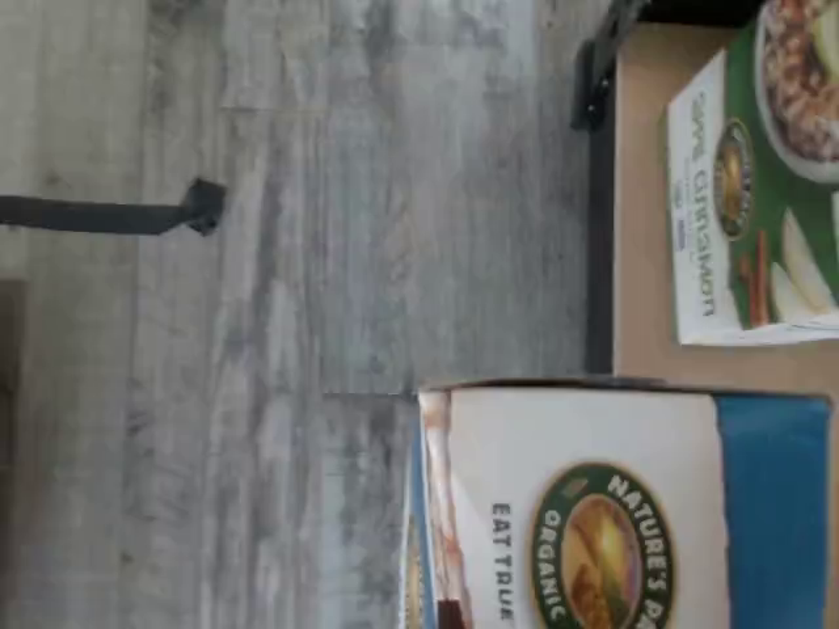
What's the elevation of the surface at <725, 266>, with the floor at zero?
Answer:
Roughly 15.0 cm.
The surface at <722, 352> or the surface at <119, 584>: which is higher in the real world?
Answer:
The surface at <722, 352>.
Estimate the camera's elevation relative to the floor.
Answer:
Roughly 48.3 cm.
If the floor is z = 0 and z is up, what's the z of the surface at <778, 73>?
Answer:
Roughly 20.5 cm.
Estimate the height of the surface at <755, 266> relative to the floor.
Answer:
Roughly 17.6 cm.
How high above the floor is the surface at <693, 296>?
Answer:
Roughly 11.1 cm.
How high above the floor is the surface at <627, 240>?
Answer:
Roughly 7.8 cm.
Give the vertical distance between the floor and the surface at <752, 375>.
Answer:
Roughly 7.9 cm.
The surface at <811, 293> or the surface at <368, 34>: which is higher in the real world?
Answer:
The surface at <811, 293>.
